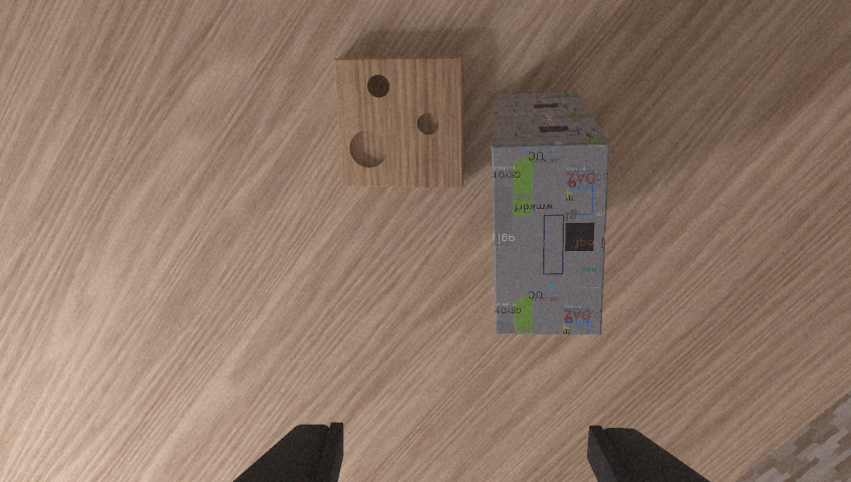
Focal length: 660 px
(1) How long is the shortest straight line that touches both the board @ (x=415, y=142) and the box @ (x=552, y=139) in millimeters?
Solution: 19 mm
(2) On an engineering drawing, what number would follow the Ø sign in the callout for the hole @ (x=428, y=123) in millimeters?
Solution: 12 mm
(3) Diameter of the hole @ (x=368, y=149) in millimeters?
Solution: 22 mm
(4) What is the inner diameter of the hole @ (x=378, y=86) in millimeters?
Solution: 13 mm
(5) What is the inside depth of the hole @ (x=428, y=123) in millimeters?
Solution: 5 mm
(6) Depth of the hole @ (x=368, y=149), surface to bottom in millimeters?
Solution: 5 mm
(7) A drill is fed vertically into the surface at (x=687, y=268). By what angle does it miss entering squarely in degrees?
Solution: 0°
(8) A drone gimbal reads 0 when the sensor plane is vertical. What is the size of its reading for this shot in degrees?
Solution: 68°
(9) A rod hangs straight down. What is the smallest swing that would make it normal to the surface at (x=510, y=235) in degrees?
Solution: 0°
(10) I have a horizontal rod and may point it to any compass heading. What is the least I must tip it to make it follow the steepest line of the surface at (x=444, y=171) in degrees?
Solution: 0°
